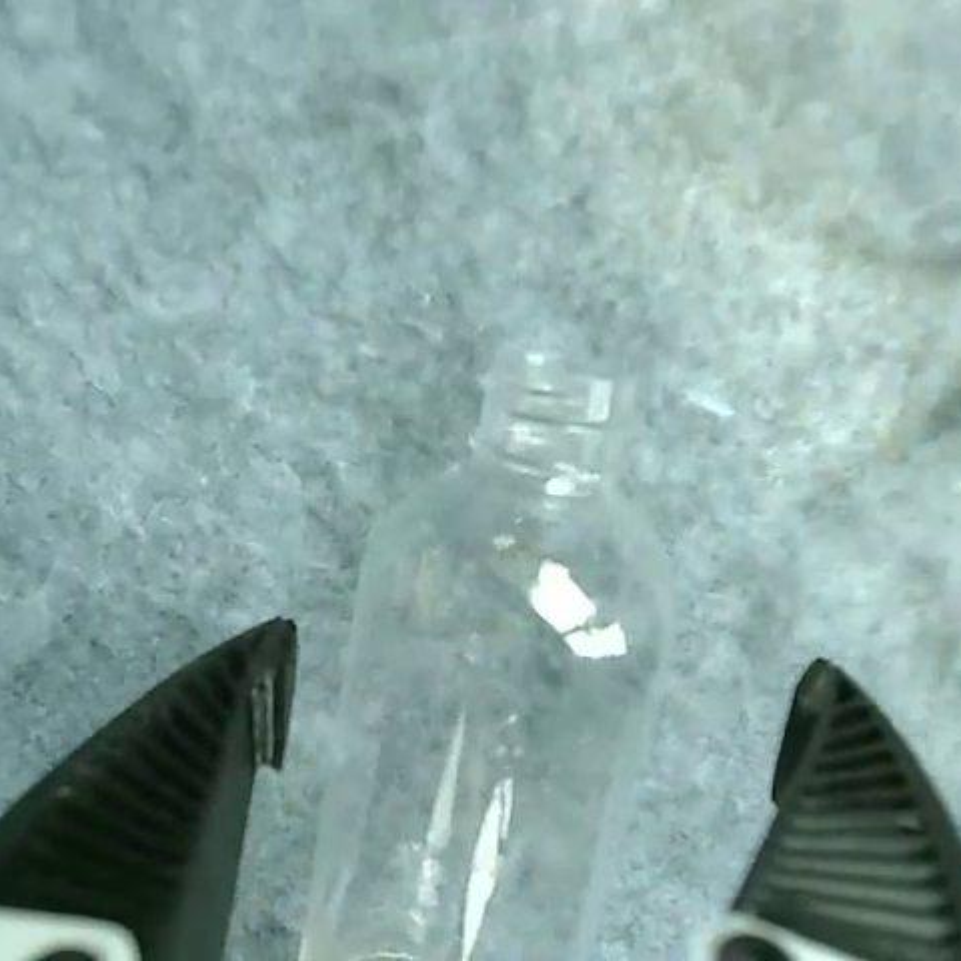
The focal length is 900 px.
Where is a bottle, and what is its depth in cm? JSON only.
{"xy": [511, 619], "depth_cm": 14.3}
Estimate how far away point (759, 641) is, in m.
0.145
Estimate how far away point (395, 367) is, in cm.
13.1
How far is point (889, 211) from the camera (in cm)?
12.7
